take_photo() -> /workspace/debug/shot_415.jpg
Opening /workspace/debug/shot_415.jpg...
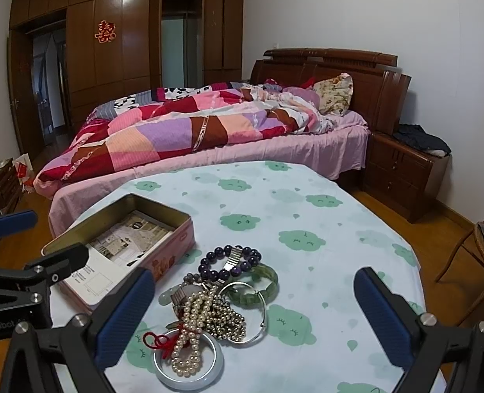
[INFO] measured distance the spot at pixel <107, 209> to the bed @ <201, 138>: 774 mm.
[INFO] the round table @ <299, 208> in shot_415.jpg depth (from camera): 418 mm.
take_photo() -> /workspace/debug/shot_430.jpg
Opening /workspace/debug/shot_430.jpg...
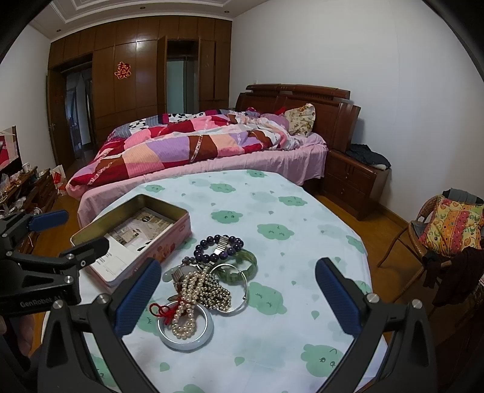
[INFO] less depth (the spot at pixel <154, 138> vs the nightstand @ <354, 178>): The spot at pixel <154, 138>.
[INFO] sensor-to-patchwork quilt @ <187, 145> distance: 1023 mm.
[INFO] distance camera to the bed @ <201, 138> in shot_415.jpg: 1066 mm.
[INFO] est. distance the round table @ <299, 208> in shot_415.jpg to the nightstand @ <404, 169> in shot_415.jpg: 1263 mm.
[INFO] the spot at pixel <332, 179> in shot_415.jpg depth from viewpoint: 1443 mm.
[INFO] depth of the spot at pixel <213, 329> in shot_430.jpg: 191 mm.
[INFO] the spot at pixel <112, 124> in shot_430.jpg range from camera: 2448 mm.
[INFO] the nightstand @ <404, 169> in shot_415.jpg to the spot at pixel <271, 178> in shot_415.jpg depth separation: 745 mm.
